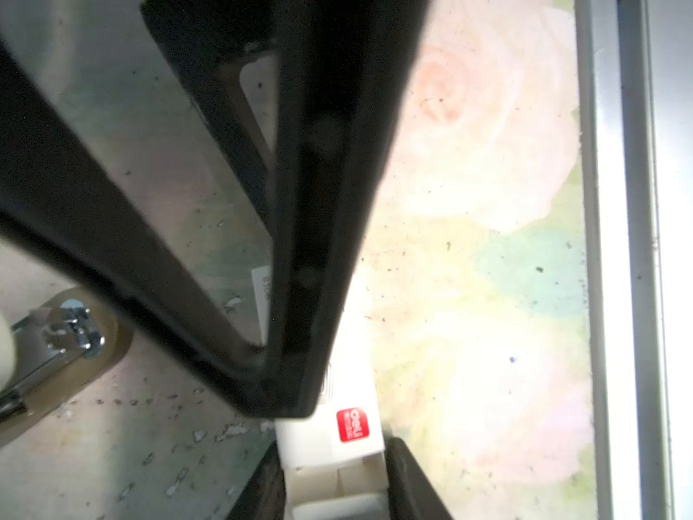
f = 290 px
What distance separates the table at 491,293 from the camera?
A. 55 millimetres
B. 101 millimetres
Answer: B
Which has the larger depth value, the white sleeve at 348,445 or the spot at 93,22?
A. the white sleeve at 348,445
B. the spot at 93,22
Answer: B
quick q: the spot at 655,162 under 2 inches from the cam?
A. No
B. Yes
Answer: A
